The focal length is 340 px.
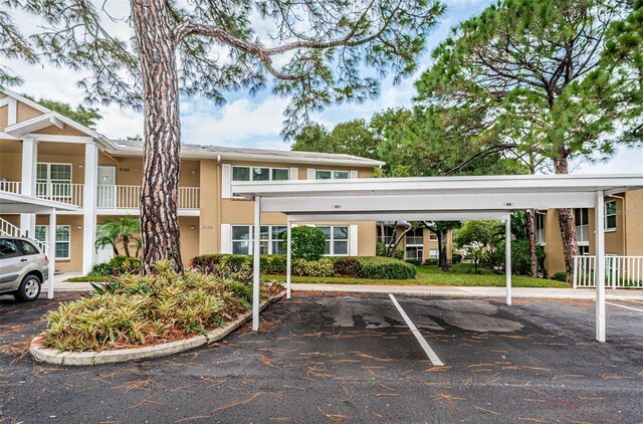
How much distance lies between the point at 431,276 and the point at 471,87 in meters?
7.62

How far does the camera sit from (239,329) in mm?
6074

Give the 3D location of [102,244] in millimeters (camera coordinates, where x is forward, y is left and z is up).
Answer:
(13312, 8475, -1266)

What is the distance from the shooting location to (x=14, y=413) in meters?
3.13

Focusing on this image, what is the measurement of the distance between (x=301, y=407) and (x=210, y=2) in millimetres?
10417

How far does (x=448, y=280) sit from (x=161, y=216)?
10.9m

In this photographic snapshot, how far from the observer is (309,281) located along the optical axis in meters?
12.7

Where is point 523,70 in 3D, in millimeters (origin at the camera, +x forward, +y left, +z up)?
(12156, -7169, 4999)

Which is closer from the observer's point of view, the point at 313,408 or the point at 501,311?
the point at 313,408

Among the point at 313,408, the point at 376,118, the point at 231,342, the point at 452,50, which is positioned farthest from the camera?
the point at 376,118

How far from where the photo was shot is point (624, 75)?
29.6 feet

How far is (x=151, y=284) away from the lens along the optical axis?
595cm

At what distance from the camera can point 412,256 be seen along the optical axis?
30.9 metres

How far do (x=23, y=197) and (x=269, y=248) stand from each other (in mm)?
10062

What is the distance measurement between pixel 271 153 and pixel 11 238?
10.4 meters

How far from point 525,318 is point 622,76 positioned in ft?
23.0

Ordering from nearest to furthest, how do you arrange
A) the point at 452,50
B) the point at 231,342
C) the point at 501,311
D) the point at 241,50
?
1. the point at 231,342
2. the point at 501,311
3. the point at 241,50
4. the point at 452,50

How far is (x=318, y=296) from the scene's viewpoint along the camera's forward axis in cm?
1001

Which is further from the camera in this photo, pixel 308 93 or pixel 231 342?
pixel 308 93

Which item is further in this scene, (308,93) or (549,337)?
(308,93)

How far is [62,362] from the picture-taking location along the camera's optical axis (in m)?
4.29

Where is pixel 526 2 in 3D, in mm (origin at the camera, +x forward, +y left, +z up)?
(10188, -6098, 6217)

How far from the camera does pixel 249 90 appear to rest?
10.6 meters
